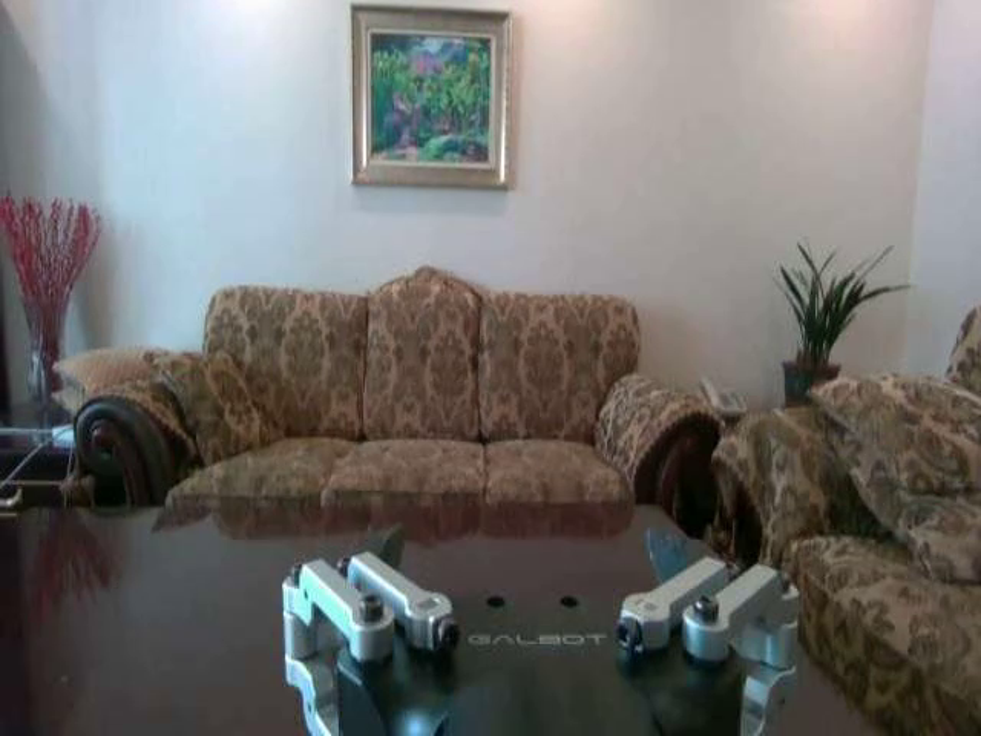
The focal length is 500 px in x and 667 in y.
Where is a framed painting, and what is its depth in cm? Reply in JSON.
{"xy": [431, 88], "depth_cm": 256.4}
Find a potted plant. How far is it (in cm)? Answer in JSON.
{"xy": [825, 299], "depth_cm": 247.8}
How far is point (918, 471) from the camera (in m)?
1.246
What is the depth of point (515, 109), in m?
2.602
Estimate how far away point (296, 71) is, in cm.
255.6
